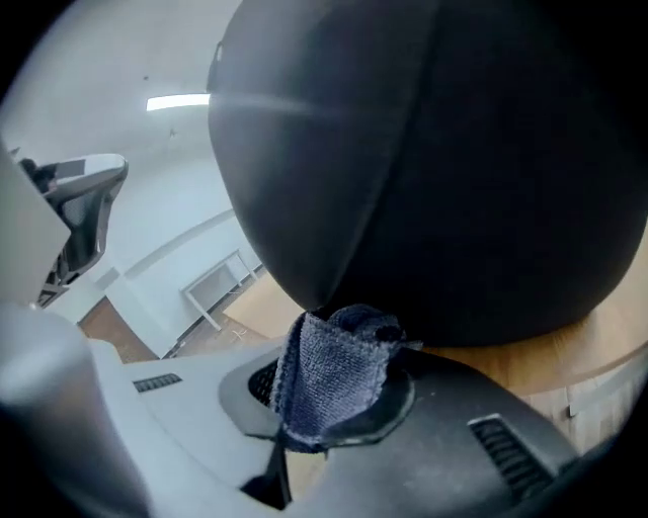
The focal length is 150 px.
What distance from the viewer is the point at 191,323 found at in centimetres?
210.3

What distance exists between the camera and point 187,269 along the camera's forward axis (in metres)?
2.192

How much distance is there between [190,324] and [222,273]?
3.709ft

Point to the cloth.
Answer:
(329, 369)

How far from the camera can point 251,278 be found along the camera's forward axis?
3083mm

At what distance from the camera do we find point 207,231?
8.240 feet

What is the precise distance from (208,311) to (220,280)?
2.089 feet

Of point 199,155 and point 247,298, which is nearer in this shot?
point 247,298

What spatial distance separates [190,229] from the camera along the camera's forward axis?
226.0cm

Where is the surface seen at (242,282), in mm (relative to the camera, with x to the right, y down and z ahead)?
(-1700, 571, 3065)

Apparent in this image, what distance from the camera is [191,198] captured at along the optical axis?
88.74 inches

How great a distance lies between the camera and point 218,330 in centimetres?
178.4

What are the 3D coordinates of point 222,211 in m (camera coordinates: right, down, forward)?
(-2.018, -0.905, 2.740)

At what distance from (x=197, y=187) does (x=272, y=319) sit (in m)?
3.426

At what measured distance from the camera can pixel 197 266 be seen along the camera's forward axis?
2338 mm

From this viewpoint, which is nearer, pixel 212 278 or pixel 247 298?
pixel 247 298

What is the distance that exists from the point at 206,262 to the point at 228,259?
904 mm
